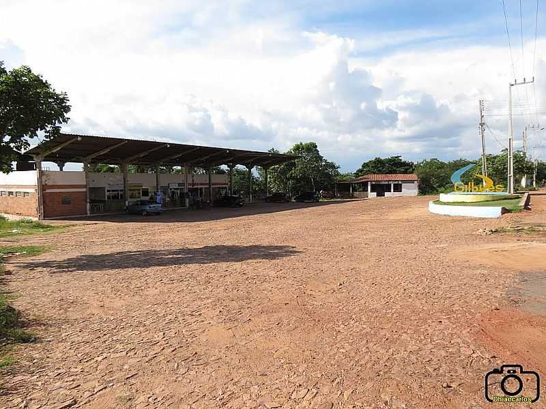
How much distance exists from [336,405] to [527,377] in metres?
2.29

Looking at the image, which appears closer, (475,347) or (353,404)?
(353,404)

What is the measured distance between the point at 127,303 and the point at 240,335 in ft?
9.72

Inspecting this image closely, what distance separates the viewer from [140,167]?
53438 millimetres

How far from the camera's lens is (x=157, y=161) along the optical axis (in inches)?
1559

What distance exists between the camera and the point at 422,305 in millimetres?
7602

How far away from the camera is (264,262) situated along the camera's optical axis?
1210 cm

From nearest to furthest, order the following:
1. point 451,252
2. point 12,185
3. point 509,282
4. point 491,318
point 491,318 → point 509,282 → point 451,252 → point 12,185

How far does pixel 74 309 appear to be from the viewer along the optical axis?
770 cm

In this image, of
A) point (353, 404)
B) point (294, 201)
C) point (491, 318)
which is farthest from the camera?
point (294, 201)

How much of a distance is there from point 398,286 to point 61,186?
91.0 feet

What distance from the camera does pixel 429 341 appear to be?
5824 mm

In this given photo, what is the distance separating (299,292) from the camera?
8.63m

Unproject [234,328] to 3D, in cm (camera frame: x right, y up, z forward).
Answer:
(-62, -200, 656)

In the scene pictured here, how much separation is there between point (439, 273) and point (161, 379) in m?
7.71

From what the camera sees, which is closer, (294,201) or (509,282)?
(509,282)

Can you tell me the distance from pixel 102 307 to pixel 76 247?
9.49m

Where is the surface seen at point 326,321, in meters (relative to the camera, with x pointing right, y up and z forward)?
(0.90, -1.96, 6.80)

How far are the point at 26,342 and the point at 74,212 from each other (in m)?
27.1

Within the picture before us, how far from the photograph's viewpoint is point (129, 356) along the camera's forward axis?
5.50 meters

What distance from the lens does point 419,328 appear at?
250 inches

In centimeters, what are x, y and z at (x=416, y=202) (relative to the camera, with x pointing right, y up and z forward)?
(1473, 17, 4172)
